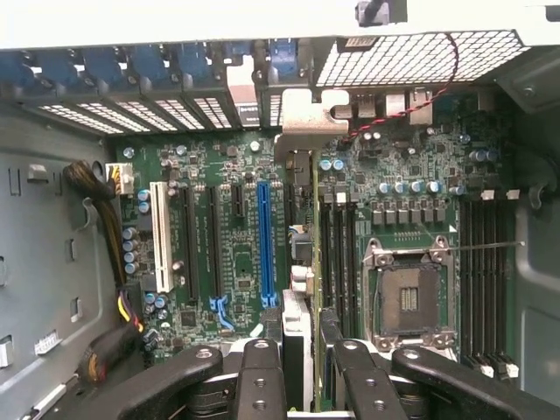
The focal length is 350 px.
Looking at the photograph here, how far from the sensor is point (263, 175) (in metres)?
0.276

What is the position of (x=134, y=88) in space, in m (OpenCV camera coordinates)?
(-0.070, -0.060, 0.165)

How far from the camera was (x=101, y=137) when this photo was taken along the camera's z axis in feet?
0.857

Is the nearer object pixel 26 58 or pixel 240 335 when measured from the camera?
pixel 26 58

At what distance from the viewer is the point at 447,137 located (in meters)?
0.278

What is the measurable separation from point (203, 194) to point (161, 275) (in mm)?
70

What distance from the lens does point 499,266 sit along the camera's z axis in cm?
28.1

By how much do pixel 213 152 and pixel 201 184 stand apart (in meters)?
0.027

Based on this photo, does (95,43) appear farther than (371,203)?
No

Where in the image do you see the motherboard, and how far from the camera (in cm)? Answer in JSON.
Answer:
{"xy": [219, 166], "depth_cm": 27.5}

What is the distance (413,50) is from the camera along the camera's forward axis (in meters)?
0.181

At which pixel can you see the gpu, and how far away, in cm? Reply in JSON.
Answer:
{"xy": [299, 346], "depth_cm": 12.4}

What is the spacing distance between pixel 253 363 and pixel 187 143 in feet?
0.700

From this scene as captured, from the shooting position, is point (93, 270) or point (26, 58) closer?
point (26, 58)

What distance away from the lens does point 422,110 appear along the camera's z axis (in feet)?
0.813

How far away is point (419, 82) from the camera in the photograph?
0.239m

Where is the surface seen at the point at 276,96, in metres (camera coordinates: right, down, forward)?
(-0.001, -0.063, 0.183)

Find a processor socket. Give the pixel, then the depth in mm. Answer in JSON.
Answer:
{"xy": [407, 297], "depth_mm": 284}

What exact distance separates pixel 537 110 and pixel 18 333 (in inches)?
12.94

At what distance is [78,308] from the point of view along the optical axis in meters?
0.222
